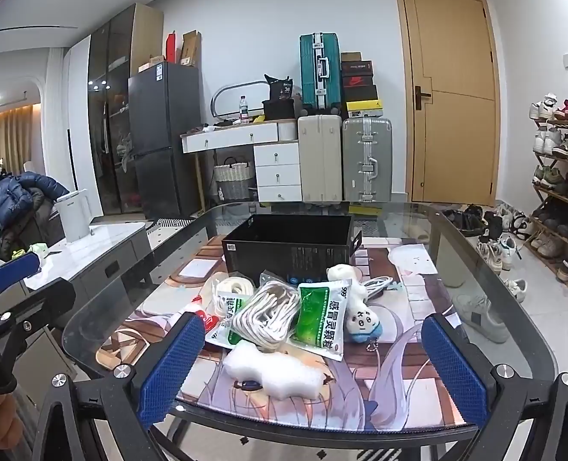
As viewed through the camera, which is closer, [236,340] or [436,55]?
[236,340]

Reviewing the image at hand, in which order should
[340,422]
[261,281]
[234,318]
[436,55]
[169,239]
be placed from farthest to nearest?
[436,55] → [169,239] → [261,281] → [234,318] → [340,422]

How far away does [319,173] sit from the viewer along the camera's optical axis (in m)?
1.858

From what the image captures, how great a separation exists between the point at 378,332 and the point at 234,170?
1979mm

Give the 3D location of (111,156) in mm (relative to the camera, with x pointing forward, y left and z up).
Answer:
(2344, 1893, 810)

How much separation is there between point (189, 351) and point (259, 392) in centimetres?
15.6

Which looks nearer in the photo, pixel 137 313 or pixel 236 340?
pixel 236 340

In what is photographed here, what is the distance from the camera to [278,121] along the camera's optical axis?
180.9cm

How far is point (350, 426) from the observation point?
164 millimetres

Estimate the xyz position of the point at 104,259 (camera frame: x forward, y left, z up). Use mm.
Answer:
(817, 676, -97)

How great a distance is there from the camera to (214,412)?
19.1 centimetres

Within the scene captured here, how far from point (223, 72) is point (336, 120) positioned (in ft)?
4.357

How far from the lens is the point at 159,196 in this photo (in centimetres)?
225.9

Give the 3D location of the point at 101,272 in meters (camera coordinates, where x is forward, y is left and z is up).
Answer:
(0.796, 0.679, -0.142)

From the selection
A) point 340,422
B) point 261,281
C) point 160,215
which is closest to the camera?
point 340,422

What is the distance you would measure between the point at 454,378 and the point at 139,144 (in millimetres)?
2639

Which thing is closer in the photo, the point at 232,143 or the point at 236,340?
the point at 236,340

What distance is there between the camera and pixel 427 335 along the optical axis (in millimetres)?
90

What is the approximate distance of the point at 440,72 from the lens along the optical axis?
1680mm

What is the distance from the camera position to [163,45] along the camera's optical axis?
219.9 cm

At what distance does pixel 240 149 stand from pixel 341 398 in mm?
2417

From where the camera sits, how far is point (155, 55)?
213.3 centimetres

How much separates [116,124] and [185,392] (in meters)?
2.891
